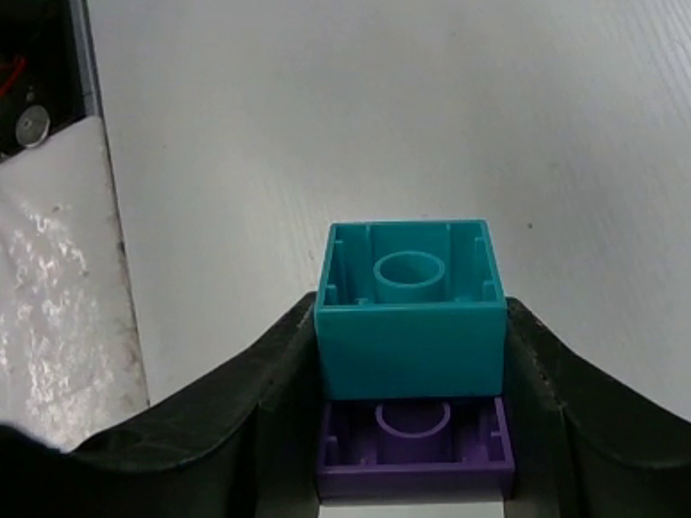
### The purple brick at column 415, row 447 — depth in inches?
The depth is 4.7 inches.

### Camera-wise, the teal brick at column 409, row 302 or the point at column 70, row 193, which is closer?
The nearer one is the teal brick at column 409, row 302.

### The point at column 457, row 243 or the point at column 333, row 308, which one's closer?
The point at column 333, row 308 sits closer.

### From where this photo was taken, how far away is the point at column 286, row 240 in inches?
Maybe 15.8 inches.

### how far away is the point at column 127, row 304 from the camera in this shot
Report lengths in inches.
17.4 inches from the camera.

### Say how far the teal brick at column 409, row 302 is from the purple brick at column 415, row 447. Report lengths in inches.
Looks like 1.0 inches.

